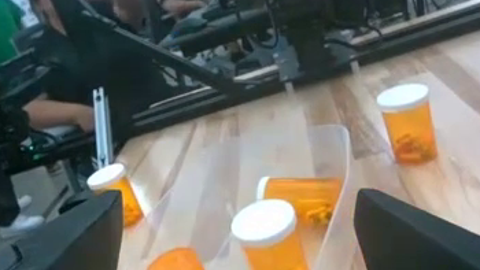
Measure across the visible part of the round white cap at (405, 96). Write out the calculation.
True span ≈ 4.4 cm
Edge pixels: (379, 105), (427, 89)
Span in the image = √((427 - 379)² + (105 - 89)²) = 51 px
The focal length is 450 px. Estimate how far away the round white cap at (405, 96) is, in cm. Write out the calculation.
Distance = focal length × true span / span in the image = 450 × 4.4 / 51 = 38.8 cm
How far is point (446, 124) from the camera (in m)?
0.466
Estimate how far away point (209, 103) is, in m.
0.781
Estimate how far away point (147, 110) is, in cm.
85.0
